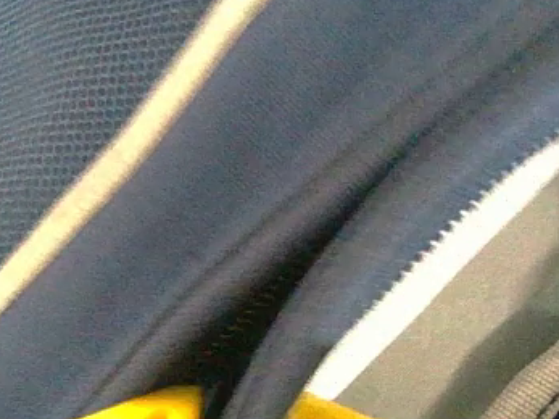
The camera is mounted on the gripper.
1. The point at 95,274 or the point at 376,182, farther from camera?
point at 95,274
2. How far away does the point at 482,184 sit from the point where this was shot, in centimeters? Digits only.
6.8
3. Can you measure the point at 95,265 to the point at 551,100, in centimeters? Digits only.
6.9
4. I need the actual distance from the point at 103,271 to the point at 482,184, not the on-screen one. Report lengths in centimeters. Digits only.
6.0
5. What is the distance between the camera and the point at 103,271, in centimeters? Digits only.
9.9
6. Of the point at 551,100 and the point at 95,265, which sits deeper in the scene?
point at 95,265
